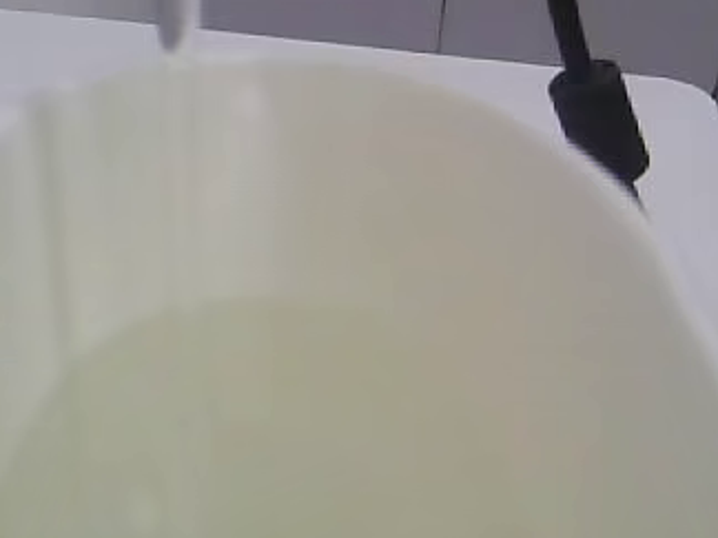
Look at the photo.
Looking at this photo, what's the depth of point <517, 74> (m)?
0.62
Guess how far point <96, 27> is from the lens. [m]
0.64
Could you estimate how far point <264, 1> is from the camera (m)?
1.46
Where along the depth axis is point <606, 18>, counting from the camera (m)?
1.45
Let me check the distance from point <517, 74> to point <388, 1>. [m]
0.86
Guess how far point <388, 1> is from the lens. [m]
1.45
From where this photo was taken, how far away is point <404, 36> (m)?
1.48
